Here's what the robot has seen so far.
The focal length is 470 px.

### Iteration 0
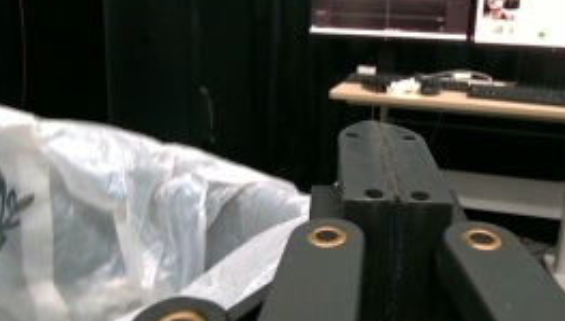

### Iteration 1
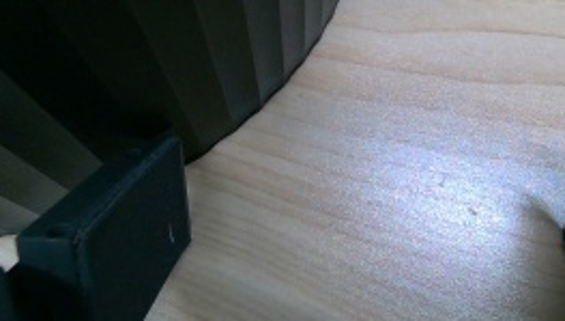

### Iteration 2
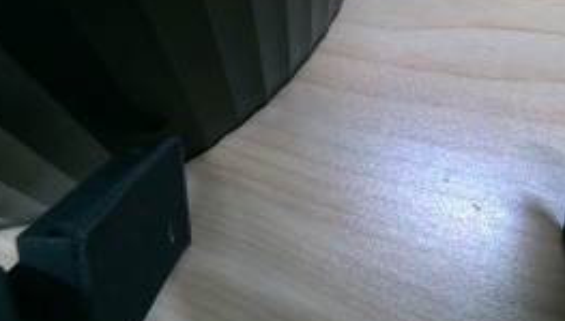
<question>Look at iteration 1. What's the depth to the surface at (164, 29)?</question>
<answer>The depth of the surface at (164, 29) is 0.07 metres.</answer>
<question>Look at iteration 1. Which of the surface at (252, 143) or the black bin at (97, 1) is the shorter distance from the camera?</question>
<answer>Looking at the surface at (252, 143) and the black bin at (97, 1), the camera sits closer to the black bin at (97, 1).</answer>
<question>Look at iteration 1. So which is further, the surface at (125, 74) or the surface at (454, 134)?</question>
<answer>Between the surface at (125, 74) and the surface at (454, 134), the greater distance from the camera belongs to the surface at (454, 134).</answer>
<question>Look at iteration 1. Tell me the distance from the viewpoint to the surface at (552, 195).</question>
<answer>The estimated depth of the surface at (552, 195) from the camera is 0.10 metres.</answer>
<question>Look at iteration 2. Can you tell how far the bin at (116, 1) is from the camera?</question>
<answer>The range from the camera to the bin at (116, 1) is 0.06 metres.</answer>
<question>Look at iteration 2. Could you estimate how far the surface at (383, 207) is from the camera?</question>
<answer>The surface at (383, 207) lies at roughly 0.10 metres from the camera.</answer>
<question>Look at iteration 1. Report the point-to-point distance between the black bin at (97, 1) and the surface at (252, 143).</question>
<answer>The direct distance between the black bin at (97, 1) and the surface at (252, 143) works out to 0.06 metres.</answer>
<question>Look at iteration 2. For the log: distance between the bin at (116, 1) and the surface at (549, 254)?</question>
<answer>The bin at (116, 1) and the surface at (549, 254) are 0.09 metres apart.</answer>
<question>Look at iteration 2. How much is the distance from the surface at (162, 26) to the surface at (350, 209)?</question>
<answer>The surface at (162, 26) and the surface at (350, 209) are 0.06 metres apart.</answer>
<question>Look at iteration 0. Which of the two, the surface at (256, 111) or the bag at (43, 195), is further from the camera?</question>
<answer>Between the surface at (256, 111) and the bag at (43, 195), the object deeper in the scene is the surface at (256, 111).</answer>
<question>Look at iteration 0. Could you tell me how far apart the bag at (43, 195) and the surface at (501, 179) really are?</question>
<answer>The real-world distance between the bag at (43, 195) and the surface at (501, 179) is approximately 1.77 metres.</answer>
